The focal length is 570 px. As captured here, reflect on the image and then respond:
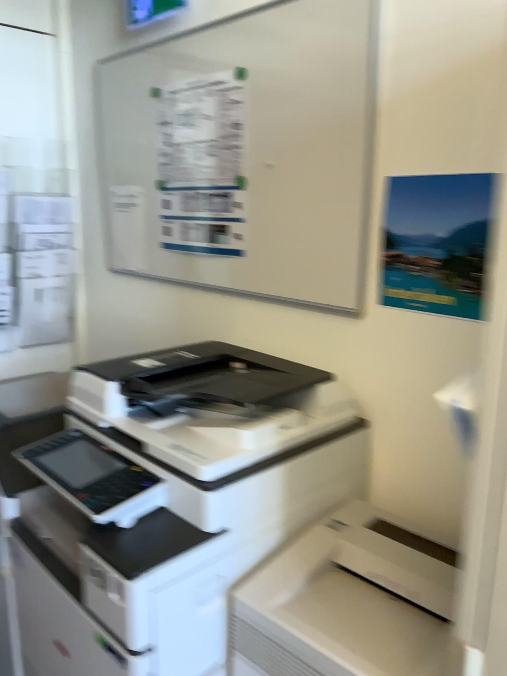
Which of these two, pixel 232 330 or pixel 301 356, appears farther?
pixel 232 330

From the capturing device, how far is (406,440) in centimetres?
132

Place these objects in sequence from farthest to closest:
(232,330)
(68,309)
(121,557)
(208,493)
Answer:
(68,309) > (232,330) > (208,493) > (121,557)

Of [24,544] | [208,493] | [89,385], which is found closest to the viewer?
[208,493]

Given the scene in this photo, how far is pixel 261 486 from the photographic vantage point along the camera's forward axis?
1.20 metres

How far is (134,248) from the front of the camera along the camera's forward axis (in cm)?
206

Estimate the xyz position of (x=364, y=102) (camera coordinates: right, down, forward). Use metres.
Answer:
(0.25, -0.51, 1.28)

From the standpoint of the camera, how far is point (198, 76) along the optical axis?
5.67 ft

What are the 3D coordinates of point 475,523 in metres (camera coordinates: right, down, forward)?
(0.25, 0.21, 0.63)

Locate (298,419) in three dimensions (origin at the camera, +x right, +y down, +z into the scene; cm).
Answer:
(10, 20, 124)

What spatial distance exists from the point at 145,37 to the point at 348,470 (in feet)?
4.50

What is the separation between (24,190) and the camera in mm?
2219

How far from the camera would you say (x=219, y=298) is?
5.83 ft

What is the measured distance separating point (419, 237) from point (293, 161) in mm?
430

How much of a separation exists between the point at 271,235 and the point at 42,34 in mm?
1346

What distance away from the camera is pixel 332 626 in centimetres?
98

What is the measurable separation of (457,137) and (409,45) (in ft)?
0.85

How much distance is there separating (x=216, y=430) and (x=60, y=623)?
0.60 m

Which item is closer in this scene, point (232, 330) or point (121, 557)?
point (121, 557)

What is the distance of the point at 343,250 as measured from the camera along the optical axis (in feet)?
4.56

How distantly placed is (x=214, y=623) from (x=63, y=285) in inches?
62.8

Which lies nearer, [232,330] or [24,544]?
[24,544]

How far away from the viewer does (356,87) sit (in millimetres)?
1320
